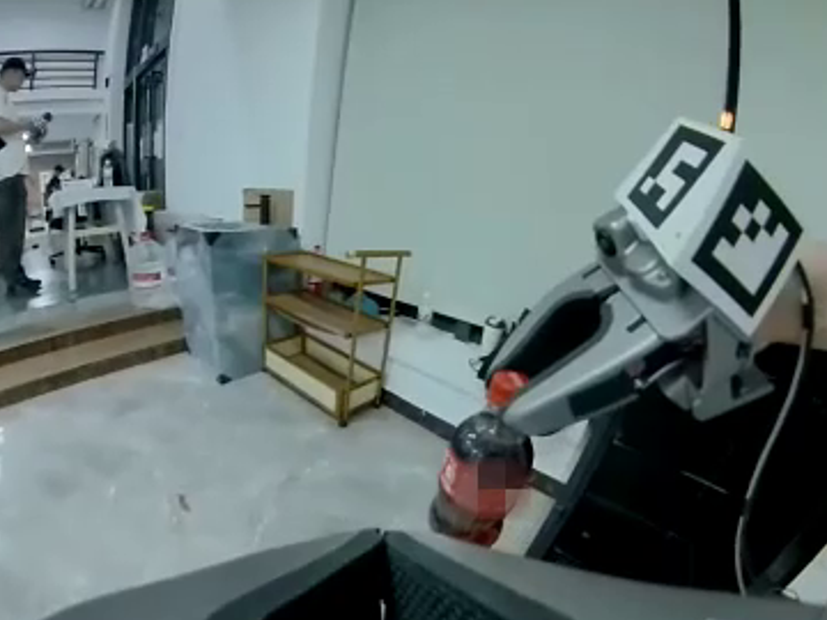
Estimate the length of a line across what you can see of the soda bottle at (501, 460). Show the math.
Actual size: about 5.4 cm
Edges: (452, 444), (530, 470)
Apparent size = sqrt((530 - 452)^2 + (470 - 444)^2) = 82 px
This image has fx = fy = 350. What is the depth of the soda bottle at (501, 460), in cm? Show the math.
Distance from the camera = focal length * actual size / apparent size = 350 * 5.4 / 82 = 23.0 cm
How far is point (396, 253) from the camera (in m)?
1.458
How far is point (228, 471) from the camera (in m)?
1.303
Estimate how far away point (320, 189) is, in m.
1.855
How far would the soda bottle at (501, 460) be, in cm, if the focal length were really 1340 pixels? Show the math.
Distance from the camera = focal length * actual size / apparent size = 1340 * 5.4 / 82 = 88.2 cm
